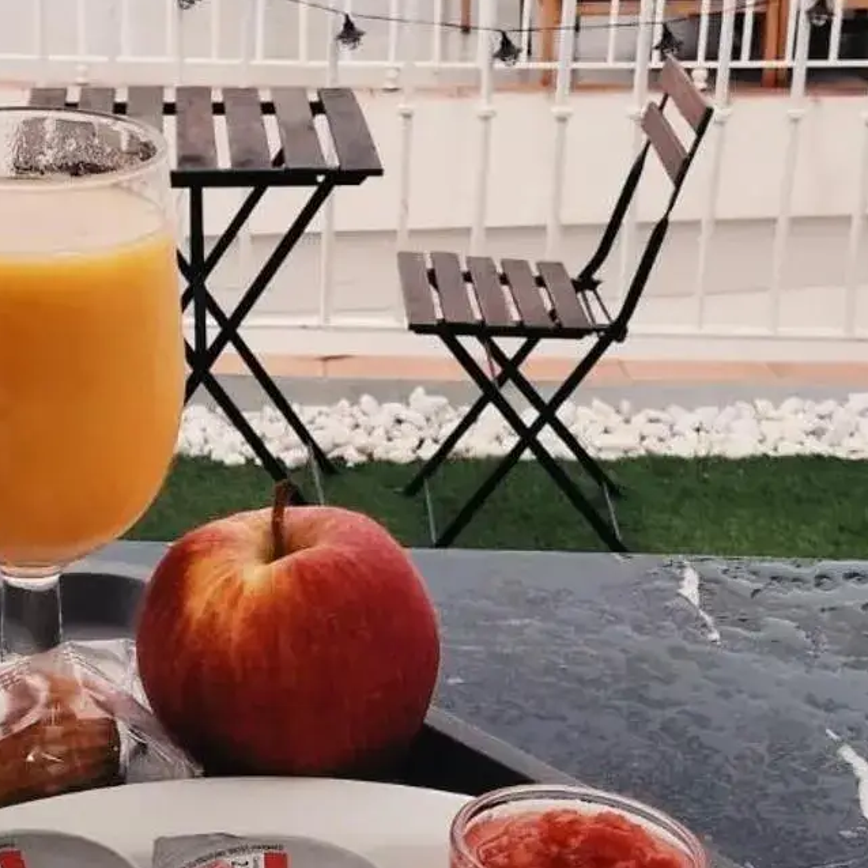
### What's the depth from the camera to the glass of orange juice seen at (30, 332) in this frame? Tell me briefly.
Depth: 51.6 cm.

